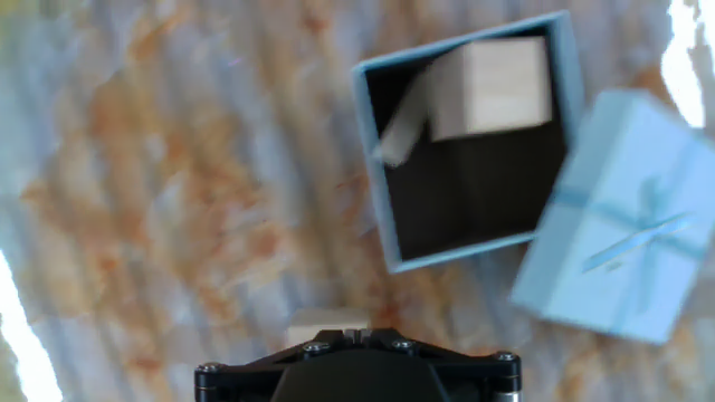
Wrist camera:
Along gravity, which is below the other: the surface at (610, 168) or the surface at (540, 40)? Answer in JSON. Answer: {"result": "surface at (540, 40)"}
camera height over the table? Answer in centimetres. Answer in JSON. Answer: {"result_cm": 42.8}
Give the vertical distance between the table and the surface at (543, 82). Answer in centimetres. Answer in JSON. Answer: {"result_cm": 5.6}
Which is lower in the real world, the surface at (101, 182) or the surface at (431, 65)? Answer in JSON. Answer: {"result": "surface at (101, 182)"}
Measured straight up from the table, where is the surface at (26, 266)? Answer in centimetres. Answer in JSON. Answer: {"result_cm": 0.0}
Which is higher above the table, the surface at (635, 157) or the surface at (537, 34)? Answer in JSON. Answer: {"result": "surface at (635, 157)"}
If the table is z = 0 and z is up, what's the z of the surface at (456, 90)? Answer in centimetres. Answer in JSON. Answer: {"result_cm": 6.6}
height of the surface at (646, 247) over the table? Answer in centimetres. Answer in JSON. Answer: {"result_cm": 6.4}
